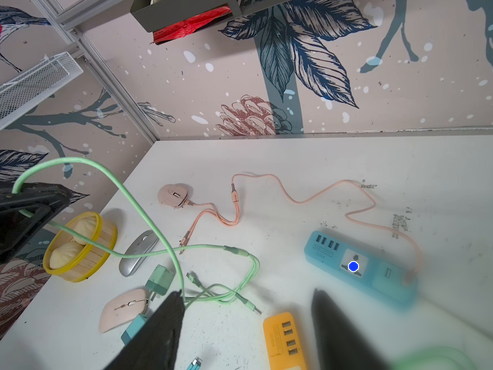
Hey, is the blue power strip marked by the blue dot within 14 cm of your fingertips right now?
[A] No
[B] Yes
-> A
